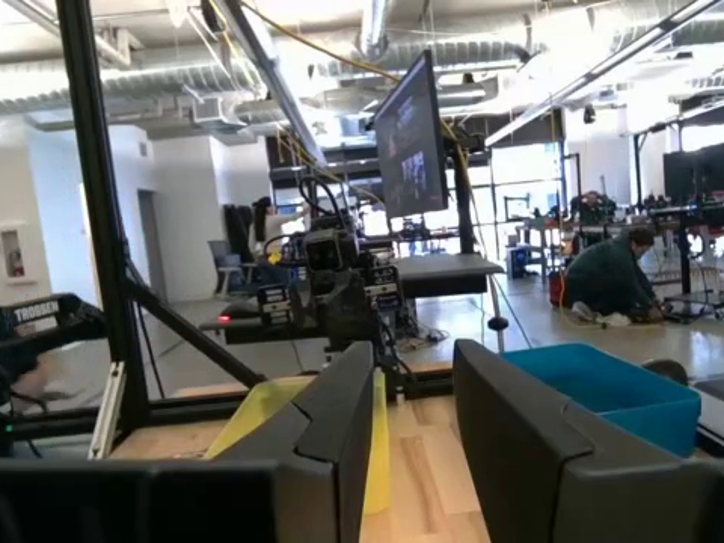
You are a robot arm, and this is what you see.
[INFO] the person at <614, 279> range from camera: 152 in
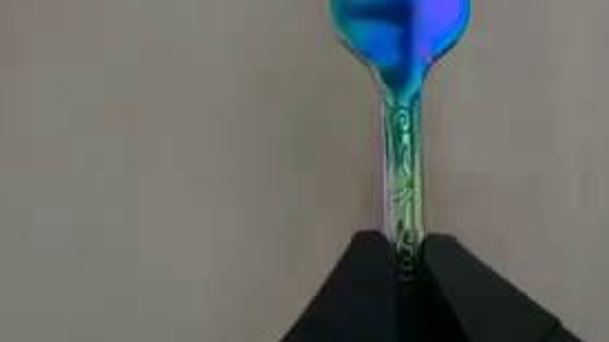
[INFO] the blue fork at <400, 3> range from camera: 4 in
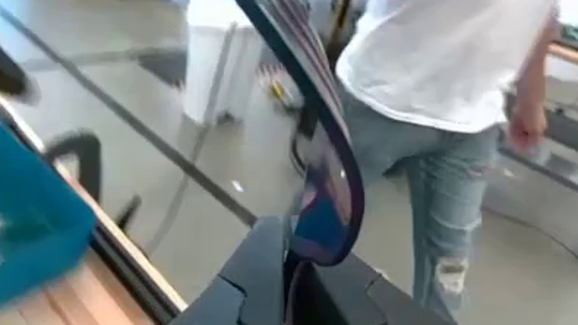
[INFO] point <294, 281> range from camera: 4 in
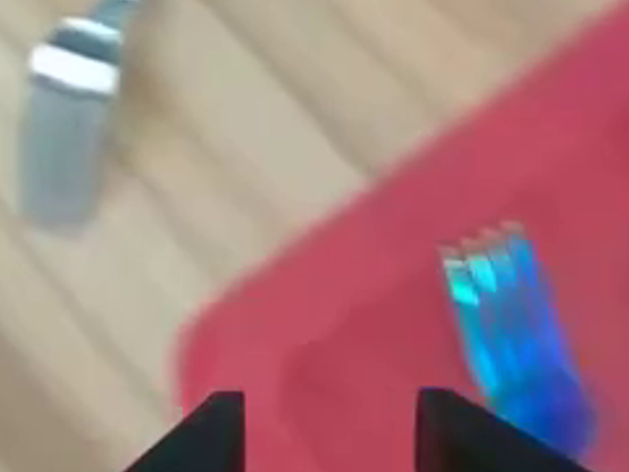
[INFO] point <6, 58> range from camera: 11 in
